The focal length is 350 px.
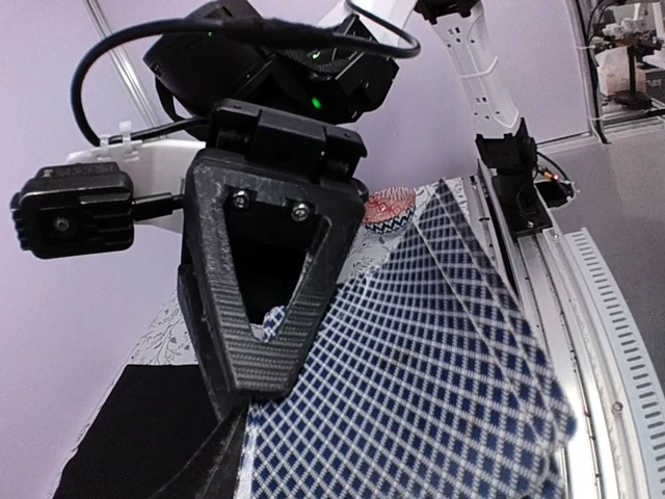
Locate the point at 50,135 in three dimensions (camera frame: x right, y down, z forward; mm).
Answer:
(-600, -235, 573)

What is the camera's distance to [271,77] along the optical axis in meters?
0.192

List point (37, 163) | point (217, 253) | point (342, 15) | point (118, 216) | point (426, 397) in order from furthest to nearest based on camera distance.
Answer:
point (37, 163) → point (342, 15) → point (118, 216) → point (217, 253) → point (426, 397)

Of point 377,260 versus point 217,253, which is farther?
point 377,260

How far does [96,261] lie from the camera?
0.650 metres

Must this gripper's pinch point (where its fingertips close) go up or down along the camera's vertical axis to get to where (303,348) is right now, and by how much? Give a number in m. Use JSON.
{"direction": "up", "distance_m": 0.022}

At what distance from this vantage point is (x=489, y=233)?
21.34 inches

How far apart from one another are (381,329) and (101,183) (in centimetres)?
11.4

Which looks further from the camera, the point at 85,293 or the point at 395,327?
the point at 85,293

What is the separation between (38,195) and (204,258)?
7.6 centimetres

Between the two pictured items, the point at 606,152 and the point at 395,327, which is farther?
the point at 606,152

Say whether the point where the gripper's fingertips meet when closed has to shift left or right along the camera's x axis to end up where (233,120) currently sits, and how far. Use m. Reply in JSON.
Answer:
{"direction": "left", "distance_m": 0.036}

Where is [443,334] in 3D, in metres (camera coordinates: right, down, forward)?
(0.026, 0.021, 0.077)

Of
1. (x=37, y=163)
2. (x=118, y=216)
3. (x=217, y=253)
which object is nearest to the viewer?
(x=217, y=253)

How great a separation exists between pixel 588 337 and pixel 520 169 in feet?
0.910

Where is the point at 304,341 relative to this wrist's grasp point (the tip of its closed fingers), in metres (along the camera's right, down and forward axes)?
(-0.007, -0.024, 0.005)

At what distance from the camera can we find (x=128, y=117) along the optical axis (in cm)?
78.4

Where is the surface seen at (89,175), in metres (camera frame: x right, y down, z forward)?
(-0.095, -0.028, 0.116)

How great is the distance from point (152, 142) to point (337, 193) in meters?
0.085

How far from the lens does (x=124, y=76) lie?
0.767 m

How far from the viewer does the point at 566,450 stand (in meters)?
0.230

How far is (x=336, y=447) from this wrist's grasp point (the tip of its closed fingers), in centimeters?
2.4

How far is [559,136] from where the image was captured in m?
0.653

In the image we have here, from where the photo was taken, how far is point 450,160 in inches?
29.27

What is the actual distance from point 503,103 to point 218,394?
0.482 meters

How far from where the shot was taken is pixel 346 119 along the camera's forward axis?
0.728 feet

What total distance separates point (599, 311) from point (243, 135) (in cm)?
41.0
